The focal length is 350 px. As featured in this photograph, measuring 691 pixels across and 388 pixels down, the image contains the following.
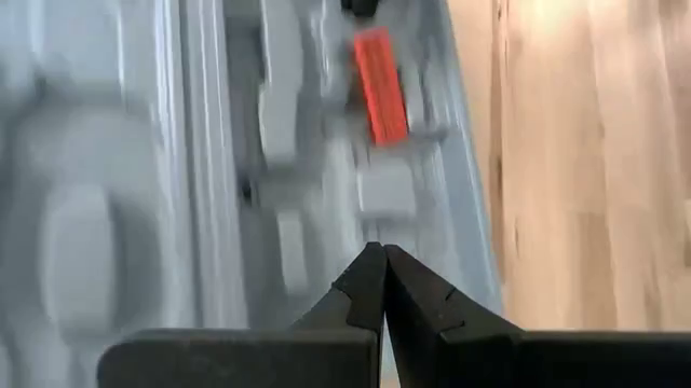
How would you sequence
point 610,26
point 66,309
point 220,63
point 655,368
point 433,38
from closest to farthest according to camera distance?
point 655,368 → point 66,309 → point 220,63 → point 433,38 → point 610,26

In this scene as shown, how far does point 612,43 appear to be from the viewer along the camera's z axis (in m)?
0.267

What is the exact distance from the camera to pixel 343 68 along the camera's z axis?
0.555 feet

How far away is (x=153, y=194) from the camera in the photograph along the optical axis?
0.135m

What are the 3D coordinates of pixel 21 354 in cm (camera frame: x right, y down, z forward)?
(-10.7, 5.2, 11.4)

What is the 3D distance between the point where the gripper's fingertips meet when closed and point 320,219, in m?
0.054

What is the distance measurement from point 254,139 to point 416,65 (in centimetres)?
9.2

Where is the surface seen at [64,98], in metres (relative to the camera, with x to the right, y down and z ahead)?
(-0.109, -0.038, 0.133)

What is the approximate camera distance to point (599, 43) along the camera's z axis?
26.1 centimetres

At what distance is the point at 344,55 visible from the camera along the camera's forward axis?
170mm

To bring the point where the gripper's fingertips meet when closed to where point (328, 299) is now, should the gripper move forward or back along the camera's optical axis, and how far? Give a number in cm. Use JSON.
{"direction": "back", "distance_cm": 4.0}

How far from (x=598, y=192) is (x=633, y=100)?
0.298 ft

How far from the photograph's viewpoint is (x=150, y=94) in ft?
0.458

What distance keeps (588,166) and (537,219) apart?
6.4 centimetres

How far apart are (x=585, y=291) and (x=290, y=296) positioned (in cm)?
18.5

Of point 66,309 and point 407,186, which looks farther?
point 407,186

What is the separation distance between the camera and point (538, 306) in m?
0.200

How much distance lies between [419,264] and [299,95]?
105 mm

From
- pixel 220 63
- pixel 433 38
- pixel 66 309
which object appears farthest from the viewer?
pixel 433 38

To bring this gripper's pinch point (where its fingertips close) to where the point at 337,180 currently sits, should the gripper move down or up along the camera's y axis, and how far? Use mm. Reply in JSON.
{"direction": "up", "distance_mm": 27}

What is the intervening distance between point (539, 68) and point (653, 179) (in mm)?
125

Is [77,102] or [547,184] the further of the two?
[547,184]

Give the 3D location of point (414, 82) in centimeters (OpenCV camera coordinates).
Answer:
(3.4, -5.9, 17.8)

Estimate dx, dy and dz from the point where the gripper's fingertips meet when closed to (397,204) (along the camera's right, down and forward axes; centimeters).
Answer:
(1.3, -1.6, 5.7)

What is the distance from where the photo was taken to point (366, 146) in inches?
6.70

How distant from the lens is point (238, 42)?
0.158 metres
